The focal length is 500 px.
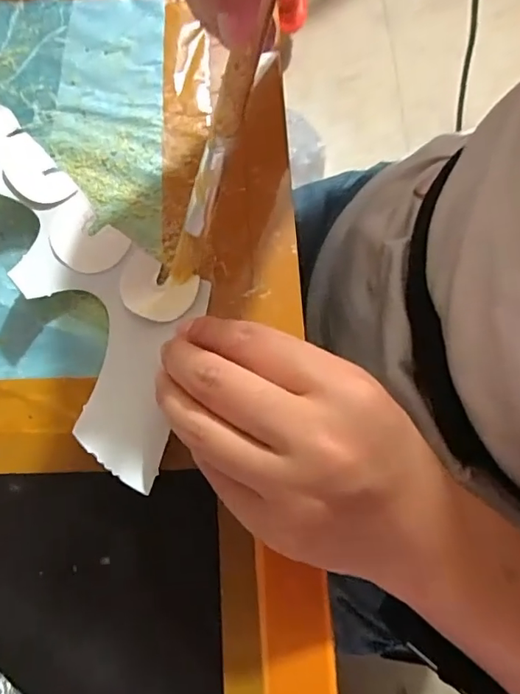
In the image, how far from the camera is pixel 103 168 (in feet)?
0.806

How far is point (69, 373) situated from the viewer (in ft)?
0.711

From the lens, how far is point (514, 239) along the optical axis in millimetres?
250

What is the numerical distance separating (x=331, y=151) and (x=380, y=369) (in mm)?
981

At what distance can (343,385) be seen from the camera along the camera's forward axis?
0.581 feet

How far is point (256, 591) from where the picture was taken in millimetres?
228

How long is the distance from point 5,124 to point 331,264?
23.8 cm

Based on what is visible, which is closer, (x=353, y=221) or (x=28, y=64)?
(x=28, y=64)

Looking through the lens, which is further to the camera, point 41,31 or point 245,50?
point 41,31

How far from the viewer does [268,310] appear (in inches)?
9.65

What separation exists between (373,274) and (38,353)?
220 mm

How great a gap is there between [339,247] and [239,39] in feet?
0.761

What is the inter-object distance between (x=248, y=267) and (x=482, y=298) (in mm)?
107

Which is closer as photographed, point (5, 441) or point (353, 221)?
point (5, 441)

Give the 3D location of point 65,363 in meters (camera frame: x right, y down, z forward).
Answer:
(-0.091, 0.008, 0.217)

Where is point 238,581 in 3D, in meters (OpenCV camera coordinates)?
(-0.013, 0.108, 0.231)

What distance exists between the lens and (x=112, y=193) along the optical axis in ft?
0.796

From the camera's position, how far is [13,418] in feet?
0.680

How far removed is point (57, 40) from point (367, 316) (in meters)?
0.242

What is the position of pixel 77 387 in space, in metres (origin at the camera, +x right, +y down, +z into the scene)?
(-0.085, 0.019, 0.216)

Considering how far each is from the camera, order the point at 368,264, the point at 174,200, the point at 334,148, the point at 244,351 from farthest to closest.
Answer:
the point at 334,148 → the point at 368,264 → the point at 174,200 → the point at 244,351

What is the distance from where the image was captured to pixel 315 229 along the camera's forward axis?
0.447 m

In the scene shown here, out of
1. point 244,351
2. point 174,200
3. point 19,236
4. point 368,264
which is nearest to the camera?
point 244,351
